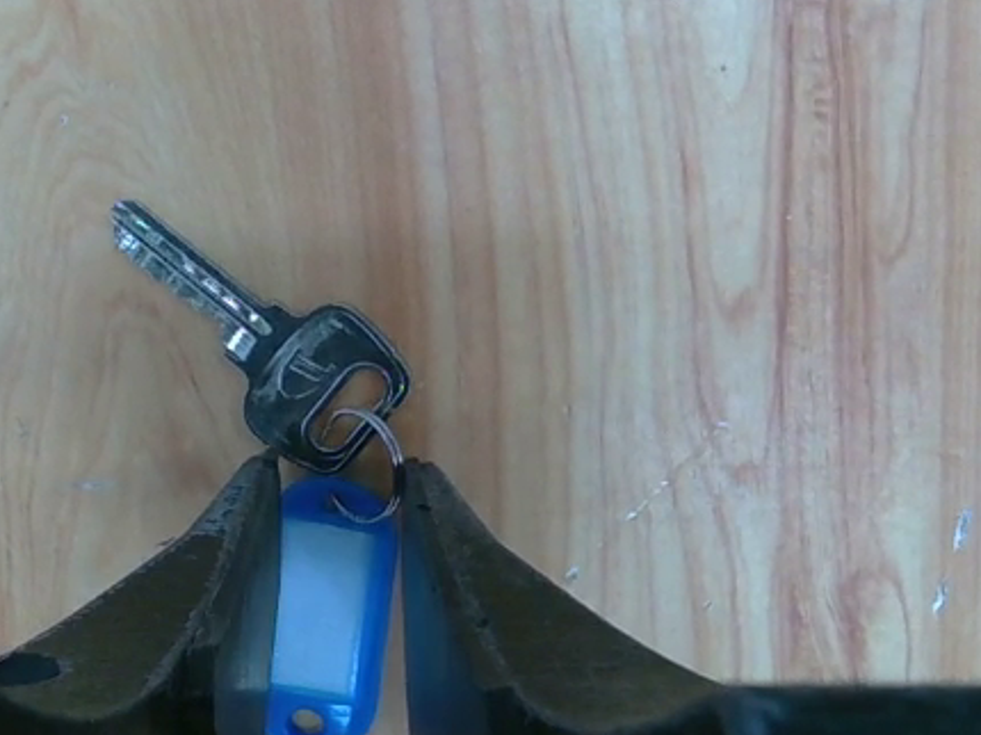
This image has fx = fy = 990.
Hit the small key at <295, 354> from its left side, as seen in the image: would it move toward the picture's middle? Yes.
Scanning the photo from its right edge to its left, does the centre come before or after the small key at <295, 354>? Before.
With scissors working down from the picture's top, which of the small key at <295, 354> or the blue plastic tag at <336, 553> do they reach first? The small key.
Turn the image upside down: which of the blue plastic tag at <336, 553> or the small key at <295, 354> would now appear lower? The small key.
